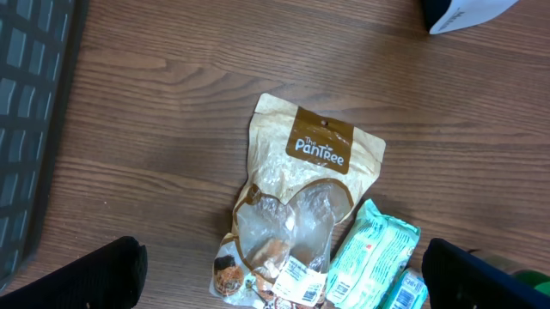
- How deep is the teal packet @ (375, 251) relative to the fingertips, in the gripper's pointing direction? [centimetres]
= 15.5
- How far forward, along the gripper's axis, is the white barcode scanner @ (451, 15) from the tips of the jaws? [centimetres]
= 25.6
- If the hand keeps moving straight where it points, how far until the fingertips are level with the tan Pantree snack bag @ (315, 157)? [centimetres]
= 18.5
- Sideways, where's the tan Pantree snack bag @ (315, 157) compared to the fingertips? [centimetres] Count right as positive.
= 4.1
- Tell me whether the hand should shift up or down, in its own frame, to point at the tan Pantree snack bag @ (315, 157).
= down
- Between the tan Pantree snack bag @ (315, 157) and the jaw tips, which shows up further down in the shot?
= the jaw tips
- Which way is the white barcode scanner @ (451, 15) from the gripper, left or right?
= right
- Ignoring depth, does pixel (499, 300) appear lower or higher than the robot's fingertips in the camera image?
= lower
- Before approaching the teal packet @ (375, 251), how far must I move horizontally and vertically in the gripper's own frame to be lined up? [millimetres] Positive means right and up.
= 108, -155
